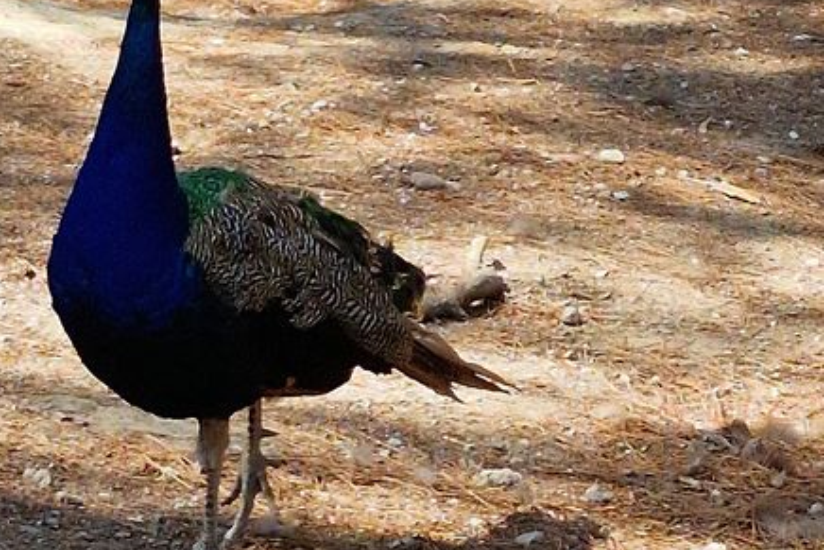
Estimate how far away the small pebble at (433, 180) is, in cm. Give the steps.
Edges: (402, 180), (457, 182)
Actual span: about 16.6 cm
Span in the image = sqrt((457 - 402)^2 + (182 - 180)^2) = 55 px
Focal length: about 2290 px
Depth = focal length * actual span / span in the image = 2290 * 16.6 / 55 = 691.2 cm
